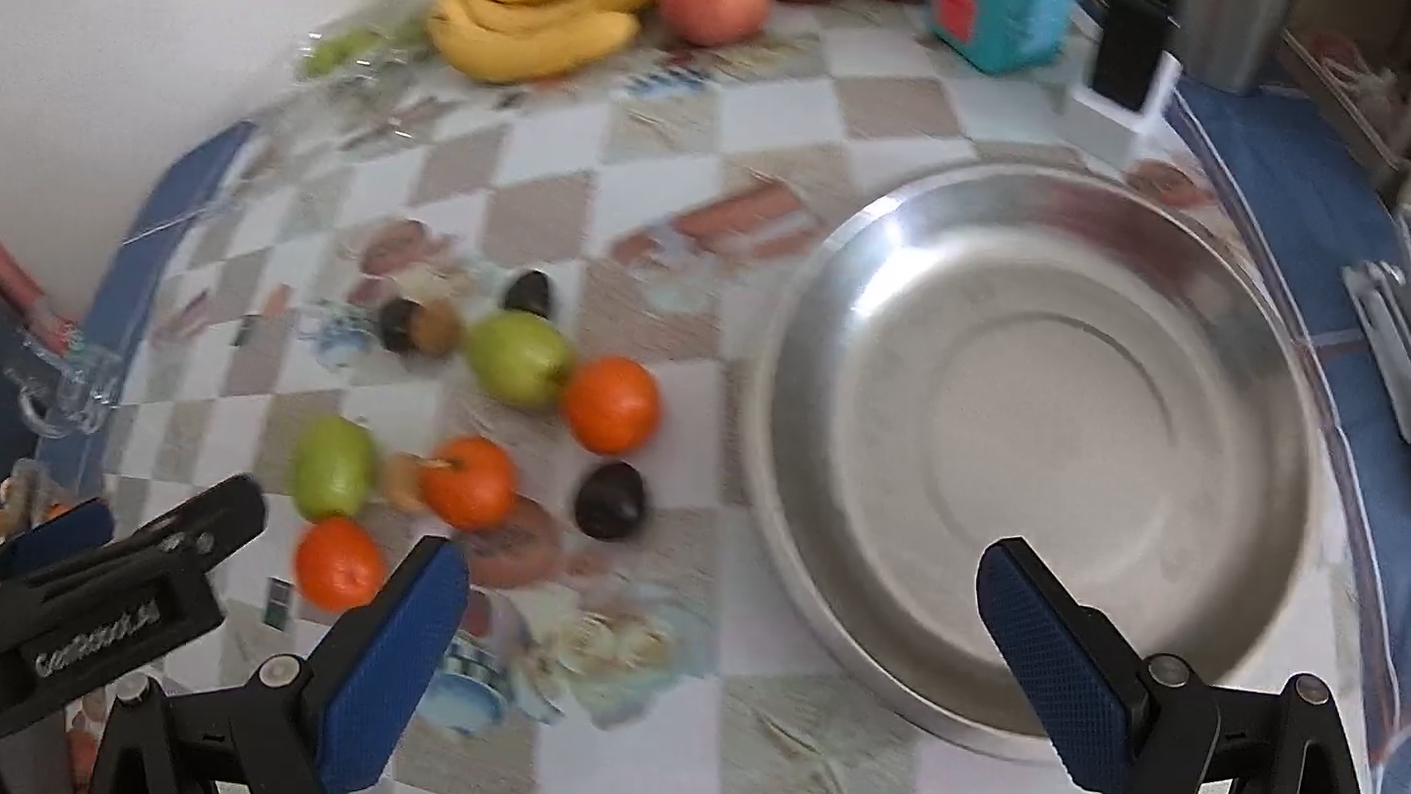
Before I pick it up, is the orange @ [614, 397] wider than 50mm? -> No
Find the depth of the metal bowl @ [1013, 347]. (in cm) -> About 22.6cm
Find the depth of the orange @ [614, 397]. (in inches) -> About 8.3in
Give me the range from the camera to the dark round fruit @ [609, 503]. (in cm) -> About 20.4cm
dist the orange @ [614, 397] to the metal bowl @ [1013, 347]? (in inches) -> About 6.3in
